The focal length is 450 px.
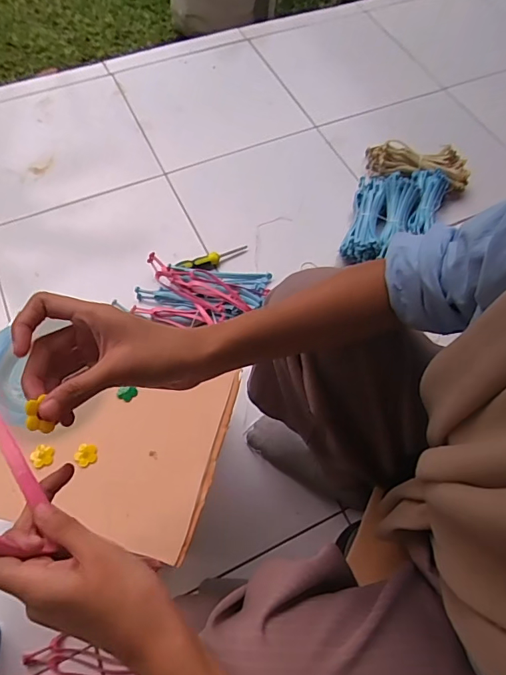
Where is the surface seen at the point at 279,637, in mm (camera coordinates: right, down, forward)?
(18, 197, 292)

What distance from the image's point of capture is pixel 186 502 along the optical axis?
1.517ft

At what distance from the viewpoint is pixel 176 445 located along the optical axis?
487mm

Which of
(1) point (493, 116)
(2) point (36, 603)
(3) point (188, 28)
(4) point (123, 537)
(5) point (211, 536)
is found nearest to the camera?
(2) point (36, 603)

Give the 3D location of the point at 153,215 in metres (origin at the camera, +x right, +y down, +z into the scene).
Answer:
(-0.219, -0.269, 0.980)

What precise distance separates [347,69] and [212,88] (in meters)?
0.42

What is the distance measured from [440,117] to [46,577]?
4.142ft

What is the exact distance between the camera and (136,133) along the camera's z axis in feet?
3.51

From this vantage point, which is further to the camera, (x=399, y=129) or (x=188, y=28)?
(x=188, y=28)

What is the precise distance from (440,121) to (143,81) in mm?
753

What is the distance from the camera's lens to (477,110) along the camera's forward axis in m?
1.15

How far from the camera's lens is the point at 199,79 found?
1133mm

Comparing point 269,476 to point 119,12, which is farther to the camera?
point 119,12

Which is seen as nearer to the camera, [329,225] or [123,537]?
[123,537]

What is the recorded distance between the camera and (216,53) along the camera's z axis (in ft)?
3.78

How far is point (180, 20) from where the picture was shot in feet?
5.03

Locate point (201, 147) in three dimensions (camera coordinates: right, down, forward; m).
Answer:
(-0.136, -0.502, 1.175)

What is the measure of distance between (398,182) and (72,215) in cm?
67.0

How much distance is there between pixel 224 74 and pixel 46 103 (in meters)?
0.44

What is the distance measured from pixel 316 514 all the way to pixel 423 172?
0.71 m

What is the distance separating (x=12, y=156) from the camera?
1005 millimetres

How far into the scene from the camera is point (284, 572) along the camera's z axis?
1.139ft

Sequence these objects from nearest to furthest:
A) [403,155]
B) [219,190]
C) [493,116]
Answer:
[403,155]
[219,190]
[493,116]
